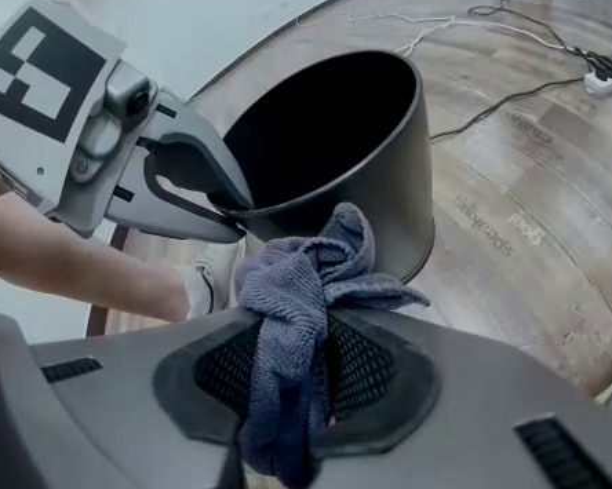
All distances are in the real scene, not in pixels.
- how far apart the spot at pixel (x=127, y=274) and the spot at pixel (x=360, y=283)
- 32 centimetres.
- Work out how far the spot at pixel (x=144, y=225) is from the camera's viewpoint.
- 11 centimetres.
- how far away is the spot at pixel (x=345, y=236) from the spot at pixel (x=144, y=225)
- 12 centimetres.
- How far back is the spot at pixel (x=345, y=236) relative to the spot at pixel (x=352, y=328), as seen by the camera?
- 3 centimetres.
- Could you check which is nearer to the camera, the spot at pixel (x=485, y=267) or the spot at pixel (x=360, y=283)?
- The spot at pixel (x=360, y=283).
- What's the z-distance of the spot at pixel (x=127, y=274) from the camera?
- 25 centimetres.
